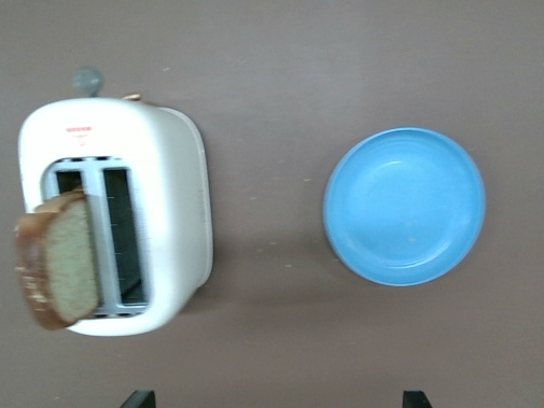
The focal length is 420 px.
Which side of the frame, right or left, is free of the blue plate at column 405, row 198? left
If the robot shifts sideways to the camera's right, does it go away from or toward the blue plate at column 405, row 198? toward
